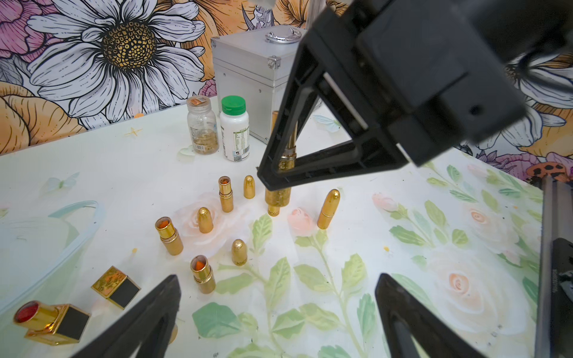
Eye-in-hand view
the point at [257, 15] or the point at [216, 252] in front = The point at [216, 252].
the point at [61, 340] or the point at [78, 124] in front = The point at [61, 340].
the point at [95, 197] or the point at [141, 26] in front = The point at [95, 197].
